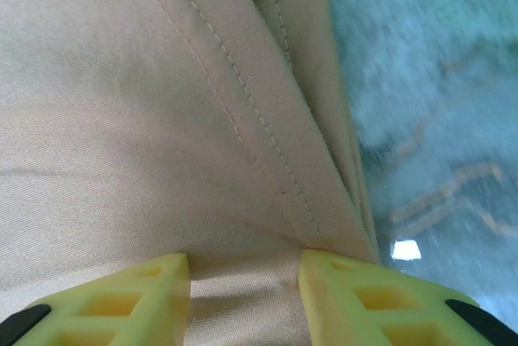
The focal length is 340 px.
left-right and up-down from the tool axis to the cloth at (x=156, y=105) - Left 2 centimetres / up 4 centimetres.
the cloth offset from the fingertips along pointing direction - 1 centimetre.
